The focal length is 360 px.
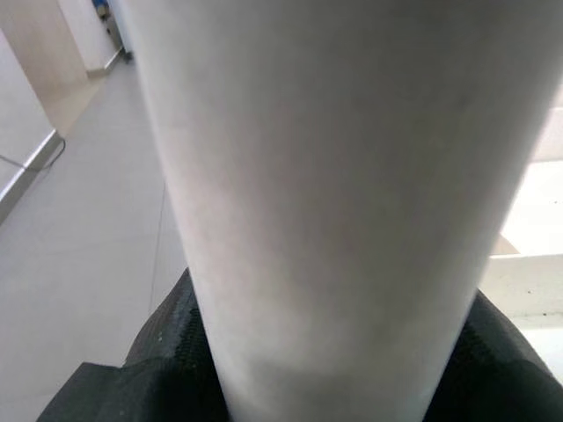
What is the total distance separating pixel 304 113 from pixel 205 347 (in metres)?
0.043

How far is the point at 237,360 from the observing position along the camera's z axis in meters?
0.059

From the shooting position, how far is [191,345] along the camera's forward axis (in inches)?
2.40

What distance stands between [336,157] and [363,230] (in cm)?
1.1

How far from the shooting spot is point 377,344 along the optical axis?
59 millimetres

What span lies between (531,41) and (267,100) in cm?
3.3

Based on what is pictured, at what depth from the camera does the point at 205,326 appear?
62mm

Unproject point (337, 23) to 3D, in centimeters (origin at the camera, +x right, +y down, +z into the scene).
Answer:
(0.5, -2.2, 4.2)

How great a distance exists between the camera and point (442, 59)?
0.044 metres

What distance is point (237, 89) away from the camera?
46 millimetres

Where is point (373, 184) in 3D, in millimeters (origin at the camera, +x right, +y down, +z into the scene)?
(11, -4, 47)

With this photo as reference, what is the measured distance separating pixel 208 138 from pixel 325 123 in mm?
16

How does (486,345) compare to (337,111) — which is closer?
(337,111)

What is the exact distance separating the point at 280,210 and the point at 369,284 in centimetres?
1.7

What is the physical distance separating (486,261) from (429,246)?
1.6cm

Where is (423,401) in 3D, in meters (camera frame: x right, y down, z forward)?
(0.023, 0.033, 0.064)

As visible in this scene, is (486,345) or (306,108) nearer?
(306,108)

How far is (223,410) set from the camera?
0.217 feet

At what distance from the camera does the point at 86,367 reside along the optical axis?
0.204 ft

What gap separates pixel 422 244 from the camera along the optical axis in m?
0.052
